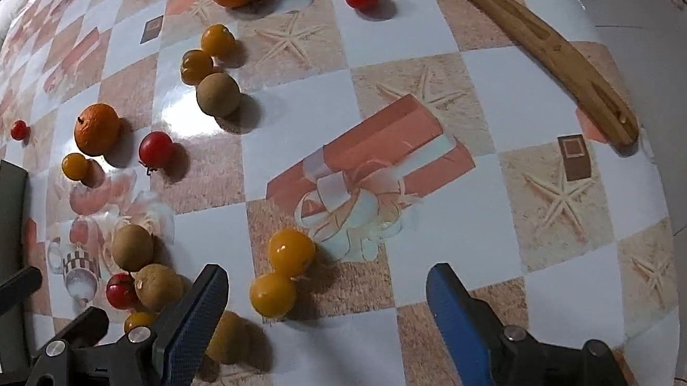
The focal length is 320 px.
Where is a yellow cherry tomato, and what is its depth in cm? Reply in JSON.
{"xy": [274, 290], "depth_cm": 13.4}
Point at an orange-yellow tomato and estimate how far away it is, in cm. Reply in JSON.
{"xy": [217, 41], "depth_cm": 17.1}
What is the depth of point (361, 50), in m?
0.171
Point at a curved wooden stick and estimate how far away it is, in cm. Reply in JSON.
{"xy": [552, 51], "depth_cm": 13.9}
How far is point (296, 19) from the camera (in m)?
0.184
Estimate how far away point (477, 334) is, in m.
0.072
